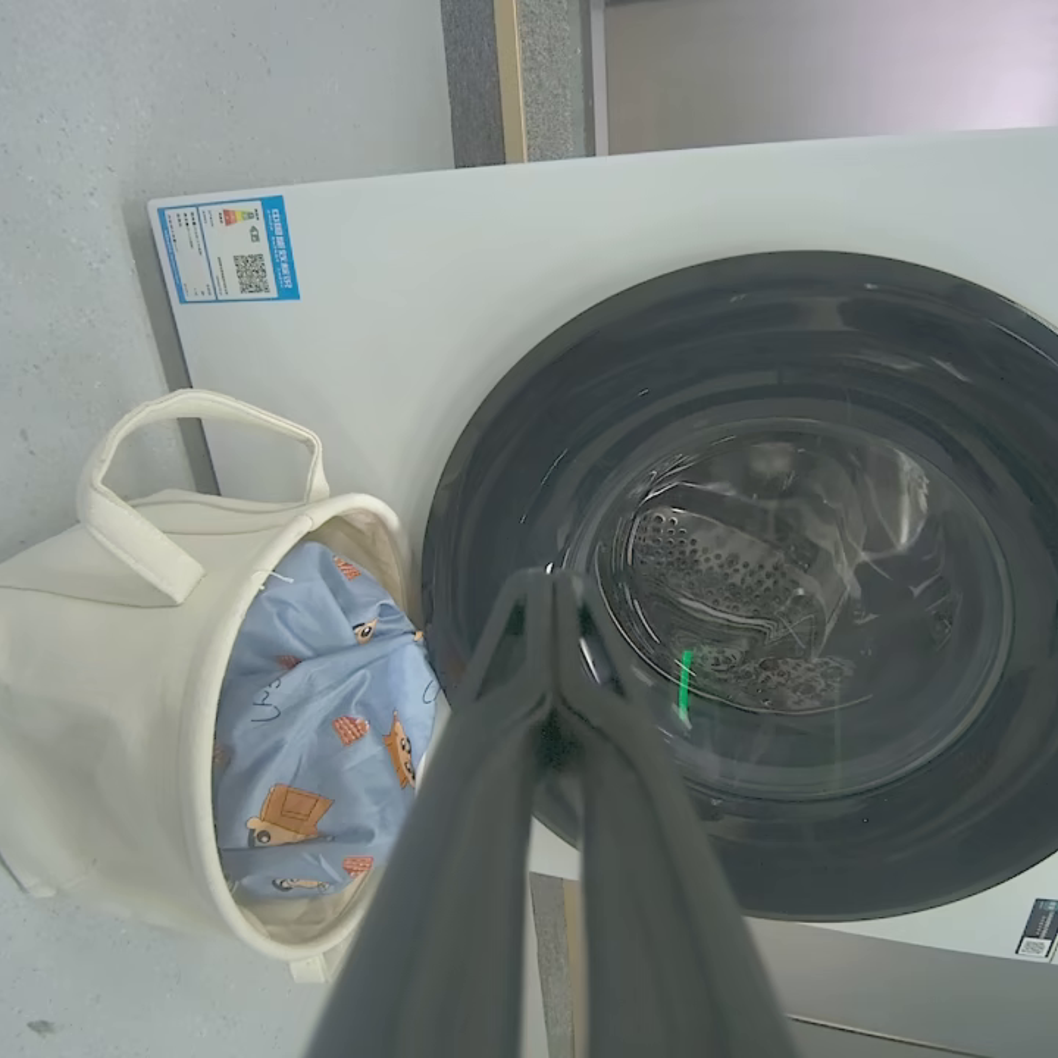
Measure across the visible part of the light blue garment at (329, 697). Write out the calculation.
Real size ≈ 21.8 cm
Edges: (272, 898), (365, 573)
Size in pixels = √((365 - 272)² + (898 - 573)²) = 338 px
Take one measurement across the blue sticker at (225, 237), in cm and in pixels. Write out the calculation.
Real size ≈ 6.5 cm
Edges: (222, 202), (233, 300)
Size in pixels = √((233 - 222)² + (300 - 202)²) = 99 px
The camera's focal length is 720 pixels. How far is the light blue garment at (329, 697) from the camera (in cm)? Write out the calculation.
Depth = focal length × real size / size in pixels = 720 × 21.8 / 338 = 46.4 cm
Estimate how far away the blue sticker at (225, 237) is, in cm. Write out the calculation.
Depth = focal length × real size / size in pixels = 720 × 6.5 / 99 = 47.3 cm
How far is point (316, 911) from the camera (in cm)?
49.1
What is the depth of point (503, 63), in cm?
87.9
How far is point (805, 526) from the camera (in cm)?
50.8
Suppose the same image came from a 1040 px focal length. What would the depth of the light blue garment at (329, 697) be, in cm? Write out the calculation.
Depth = focal length × real size / size in pixels = 1040 × 21.8 / 338 = 67.1 cm
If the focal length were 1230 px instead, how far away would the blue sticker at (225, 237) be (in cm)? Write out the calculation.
Depth = focal length × real size / size in pixels = 1230 × 6.5 / 99 = 80.8 cm
